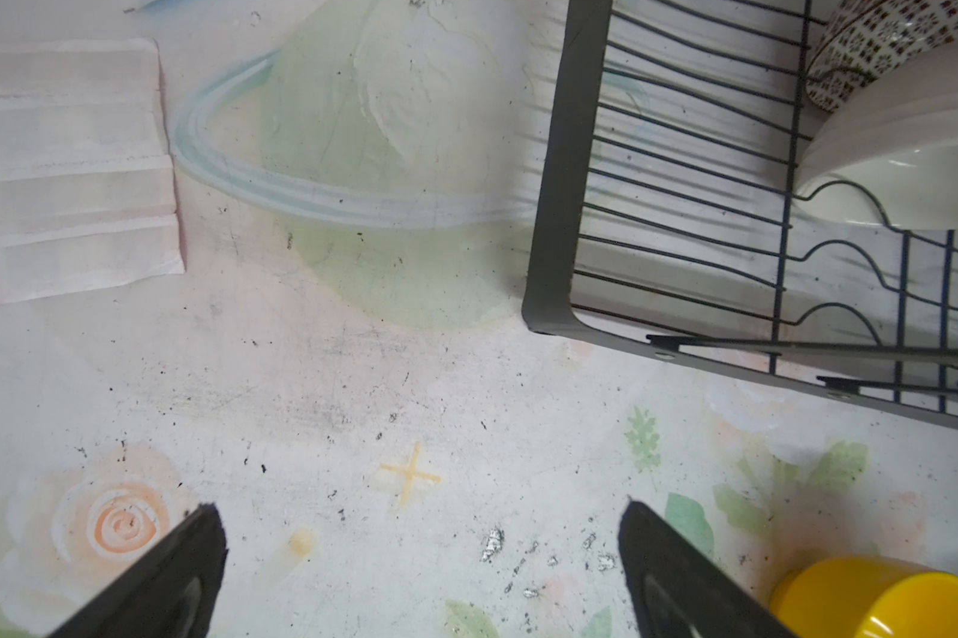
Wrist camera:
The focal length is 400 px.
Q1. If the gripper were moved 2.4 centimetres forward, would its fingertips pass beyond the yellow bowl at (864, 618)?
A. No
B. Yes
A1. A.

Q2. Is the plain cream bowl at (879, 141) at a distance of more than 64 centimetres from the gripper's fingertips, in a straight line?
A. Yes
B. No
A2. B.

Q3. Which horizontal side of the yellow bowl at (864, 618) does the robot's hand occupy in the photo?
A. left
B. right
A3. A.

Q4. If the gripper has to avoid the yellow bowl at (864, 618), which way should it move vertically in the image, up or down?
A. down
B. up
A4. B.

